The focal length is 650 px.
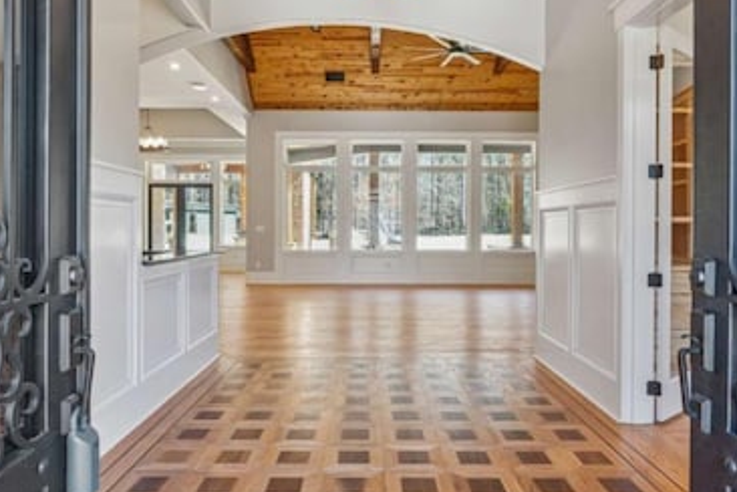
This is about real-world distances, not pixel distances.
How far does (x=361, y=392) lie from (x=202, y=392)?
3.42 ft

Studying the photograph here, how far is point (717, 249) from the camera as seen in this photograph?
130 centimetres

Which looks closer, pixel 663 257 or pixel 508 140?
pixel 663 257

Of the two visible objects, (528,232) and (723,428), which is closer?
(723,428)

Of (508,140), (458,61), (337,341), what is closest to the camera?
(337,341)

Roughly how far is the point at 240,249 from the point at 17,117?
14.2 meters

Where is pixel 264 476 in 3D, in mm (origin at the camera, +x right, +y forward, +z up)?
(-449, 2829, -1008)

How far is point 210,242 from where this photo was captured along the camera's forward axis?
1510cm

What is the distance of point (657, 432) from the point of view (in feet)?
11.1

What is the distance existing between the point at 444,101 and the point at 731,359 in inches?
412

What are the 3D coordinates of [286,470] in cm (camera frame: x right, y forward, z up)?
(-36, 290, -101)

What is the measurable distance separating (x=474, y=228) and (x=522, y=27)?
6828 millimetres

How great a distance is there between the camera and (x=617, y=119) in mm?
3605

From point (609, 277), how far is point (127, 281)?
2687 mm

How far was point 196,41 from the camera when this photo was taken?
5.27 metres

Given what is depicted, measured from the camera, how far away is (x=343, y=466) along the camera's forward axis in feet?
9.63

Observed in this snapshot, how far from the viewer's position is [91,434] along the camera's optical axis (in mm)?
1467

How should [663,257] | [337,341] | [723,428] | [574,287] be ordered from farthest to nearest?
[337,341] → [574,287] → [663,257] → [723,428]

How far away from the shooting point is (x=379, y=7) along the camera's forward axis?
17.6ft

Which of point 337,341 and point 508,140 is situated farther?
point 508,140

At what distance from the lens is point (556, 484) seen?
107 inches

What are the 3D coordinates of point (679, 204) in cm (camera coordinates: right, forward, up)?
(187, 381, 25)

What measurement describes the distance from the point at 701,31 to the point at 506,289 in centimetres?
997
